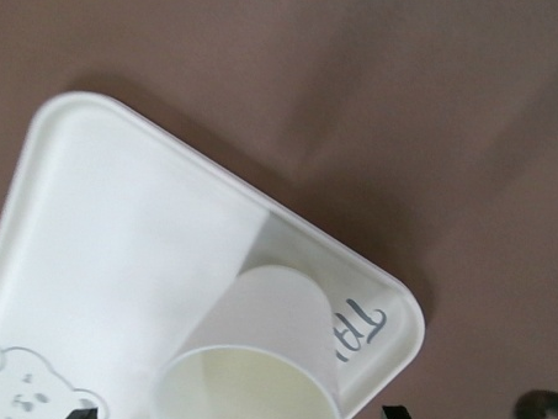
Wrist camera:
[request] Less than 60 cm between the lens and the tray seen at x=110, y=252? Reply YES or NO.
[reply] YES.
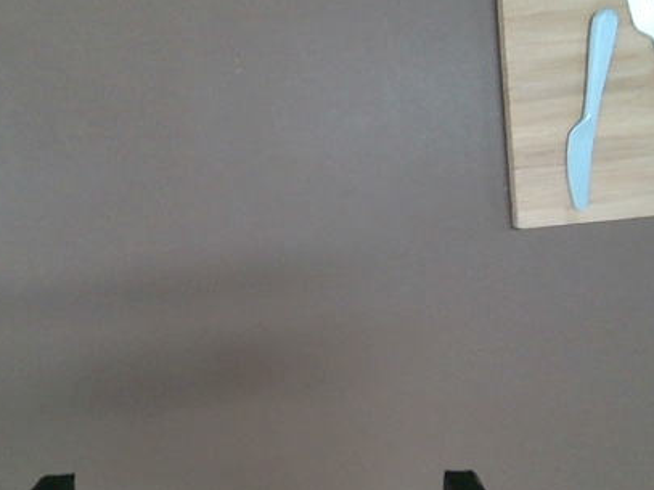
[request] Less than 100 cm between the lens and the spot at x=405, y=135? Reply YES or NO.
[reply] YES.
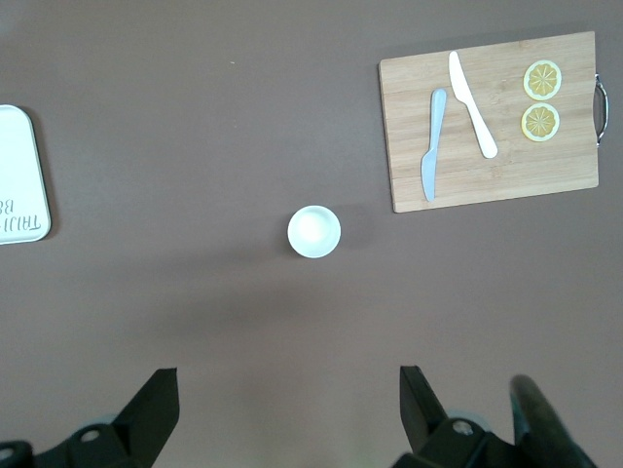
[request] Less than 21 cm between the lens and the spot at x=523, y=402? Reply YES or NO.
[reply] YES.
